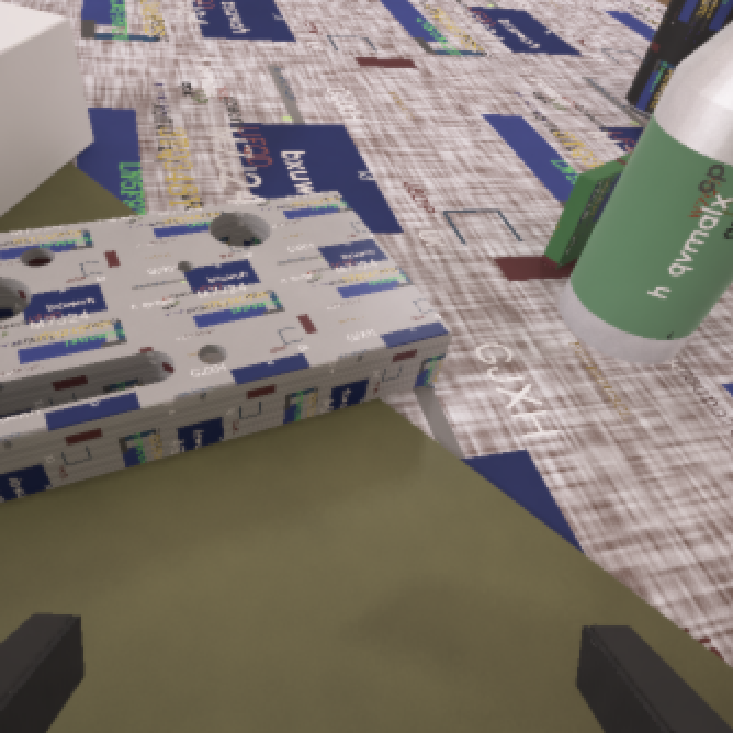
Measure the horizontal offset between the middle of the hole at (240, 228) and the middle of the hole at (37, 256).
8 cm

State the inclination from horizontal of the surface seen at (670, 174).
90 deg

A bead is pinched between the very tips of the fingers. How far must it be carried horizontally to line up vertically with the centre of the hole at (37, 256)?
19 cm

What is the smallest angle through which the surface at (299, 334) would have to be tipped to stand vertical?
90 deg

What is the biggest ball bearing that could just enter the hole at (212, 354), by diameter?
1 cm

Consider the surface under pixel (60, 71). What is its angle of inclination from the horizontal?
90 deg

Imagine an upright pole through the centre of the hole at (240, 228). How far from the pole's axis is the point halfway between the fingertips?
19 cm

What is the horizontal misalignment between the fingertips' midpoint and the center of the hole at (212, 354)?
11 cm

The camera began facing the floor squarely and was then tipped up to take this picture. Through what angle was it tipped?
46 deg

